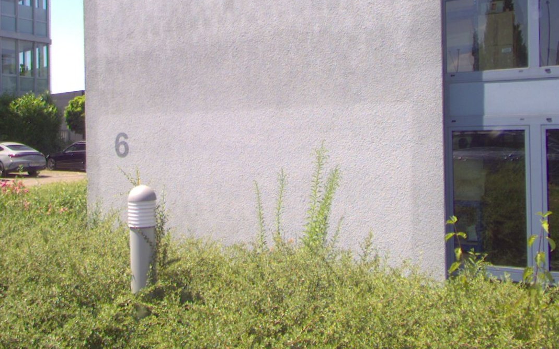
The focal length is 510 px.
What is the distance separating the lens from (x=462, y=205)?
6651 millimetres

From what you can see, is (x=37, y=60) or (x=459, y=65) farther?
(x=37, y=60)

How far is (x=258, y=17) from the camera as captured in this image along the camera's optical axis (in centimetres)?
715

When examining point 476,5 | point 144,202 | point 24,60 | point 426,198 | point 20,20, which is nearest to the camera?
point 426,198

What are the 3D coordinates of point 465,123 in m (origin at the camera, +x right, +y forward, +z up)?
(2.19, 6.41, 0.60)

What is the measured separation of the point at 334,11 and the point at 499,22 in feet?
6.54

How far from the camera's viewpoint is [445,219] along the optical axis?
643 cm

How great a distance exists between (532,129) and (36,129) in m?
26.5

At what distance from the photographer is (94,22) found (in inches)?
328

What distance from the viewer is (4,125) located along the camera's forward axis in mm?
26041

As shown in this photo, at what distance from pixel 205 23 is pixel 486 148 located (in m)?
4.37

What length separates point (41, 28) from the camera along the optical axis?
104 feet

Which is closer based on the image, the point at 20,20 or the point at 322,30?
the point at 322,30

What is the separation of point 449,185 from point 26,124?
2566 centimetres

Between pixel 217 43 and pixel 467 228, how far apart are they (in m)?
4.12

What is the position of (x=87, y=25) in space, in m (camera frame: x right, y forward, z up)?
(-3.30, 8.36, 2.45)

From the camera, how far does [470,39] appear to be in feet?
22.2

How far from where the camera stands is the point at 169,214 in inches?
314

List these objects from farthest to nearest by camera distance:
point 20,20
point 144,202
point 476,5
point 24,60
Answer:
1. point 24,60
2. point 20,20
3. point 144,202
4. point 476,5

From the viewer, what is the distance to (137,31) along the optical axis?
26.2 ft

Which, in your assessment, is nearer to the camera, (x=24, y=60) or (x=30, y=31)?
(x=30, y=31)

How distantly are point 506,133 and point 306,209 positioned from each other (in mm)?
2573

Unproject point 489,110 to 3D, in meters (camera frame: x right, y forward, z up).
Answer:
(2.43, 6.30, 0.73)
